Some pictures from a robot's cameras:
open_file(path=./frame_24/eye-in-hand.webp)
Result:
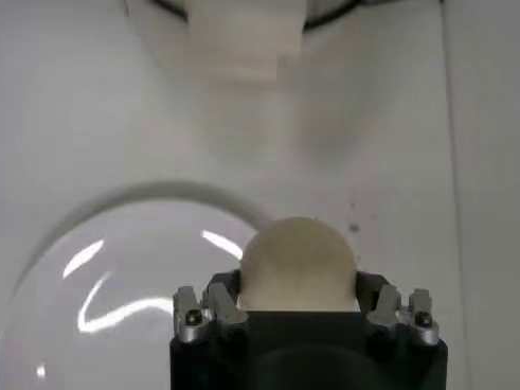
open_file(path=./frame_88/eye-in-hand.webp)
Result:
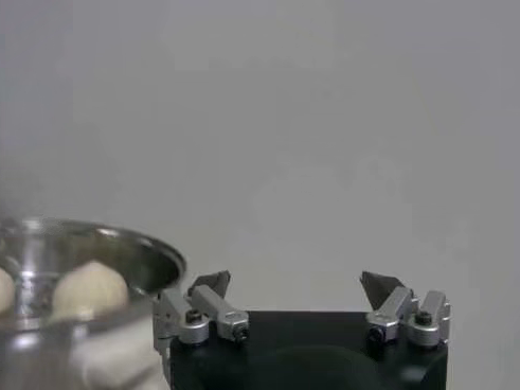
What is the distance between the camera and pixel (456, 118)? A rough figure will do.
43 cm
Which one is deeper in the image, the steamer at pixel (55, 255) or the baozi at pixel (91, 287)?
the steamer
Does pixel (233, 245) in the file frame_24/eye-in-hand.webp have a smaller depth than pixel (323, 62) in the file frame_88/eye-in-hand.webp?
yes
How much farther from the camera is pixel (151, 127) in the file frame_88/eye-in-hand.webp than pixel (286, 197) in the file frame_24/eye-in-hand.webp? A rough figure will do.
29 cm
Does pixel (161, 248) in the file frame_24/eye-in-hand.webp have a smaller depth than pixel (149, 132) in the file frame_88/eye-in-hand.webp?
yes
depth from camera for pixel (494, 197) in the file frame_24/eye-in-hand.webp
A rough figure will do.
40 cm
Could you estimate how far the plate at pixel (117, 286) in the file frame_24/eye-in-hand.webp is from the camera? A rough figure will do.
39 cm
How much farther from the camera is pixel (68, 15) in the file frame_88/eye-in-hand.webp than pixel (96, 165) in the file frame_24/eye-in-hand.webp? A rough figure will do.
45 cm
